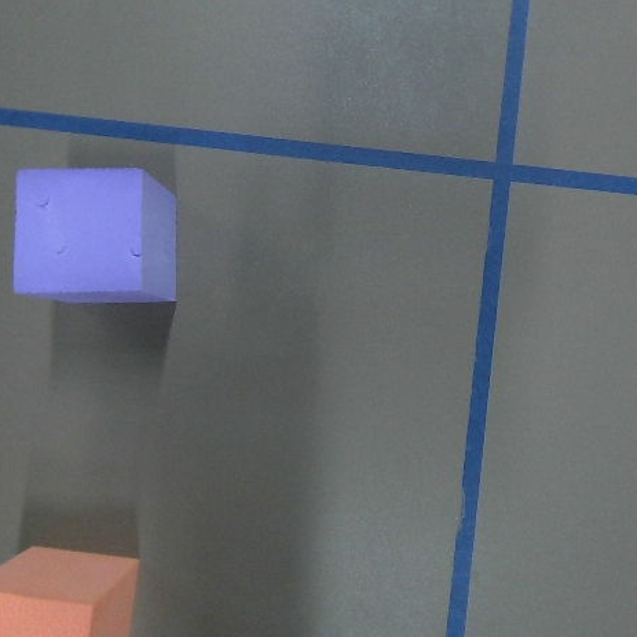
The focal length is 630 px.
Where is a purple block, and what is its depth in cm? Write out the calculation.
Position in the image: (95, 234)
Edges: (14, 235), (175, 235)
Size in the image = 175 - 14 = 161 px
True size ~ 8.0 cm
Distance = focal length * true size / size in the image = 630 * 8.0 / 161 = 31.3 cm
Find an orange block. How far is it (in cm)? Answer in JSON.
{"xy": [47, 593], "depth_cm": 29.6}
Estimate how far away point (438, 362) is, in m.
0.36
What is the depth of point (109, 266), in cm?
30.4
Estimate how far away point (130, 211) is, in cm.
30.6
